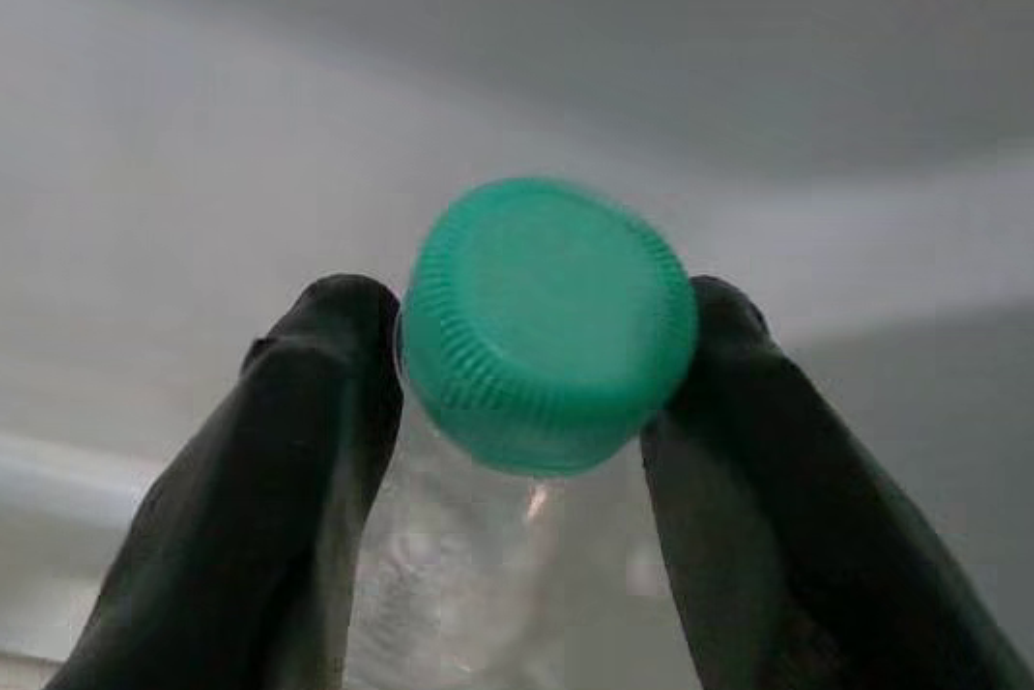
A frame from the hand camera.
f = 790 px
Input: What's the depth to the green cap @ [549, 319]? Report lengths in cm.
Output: Roughly 7.8 centimeters
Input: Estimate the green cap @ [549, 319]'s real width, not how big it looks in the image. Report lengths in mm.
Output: Roughly 29 millimeters
